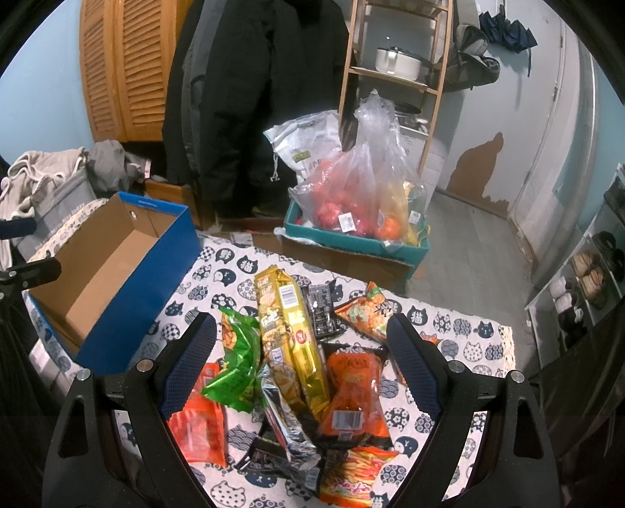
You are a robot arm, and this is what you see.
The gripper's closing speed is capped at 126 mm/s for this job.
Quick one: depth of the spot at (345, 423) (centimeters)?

around 21.1 cm

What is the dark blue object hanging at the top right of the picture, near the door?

It is a folded umbrella.

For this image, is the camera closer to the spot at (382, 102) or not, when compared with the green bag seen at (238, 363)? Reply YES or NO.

NO

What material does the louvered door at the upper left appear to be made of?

Wood

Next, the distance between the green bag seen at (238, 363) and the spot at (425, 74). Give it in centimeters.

around 96.8 cm

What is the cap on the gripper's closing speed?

The closing speed is capped at 126 mm/s.

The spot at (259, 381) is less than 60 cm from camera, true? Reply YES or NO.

YES

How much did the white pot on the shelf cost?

Can't tell from the photo.

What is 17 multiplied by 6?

17 multiplied by 6 is 102.

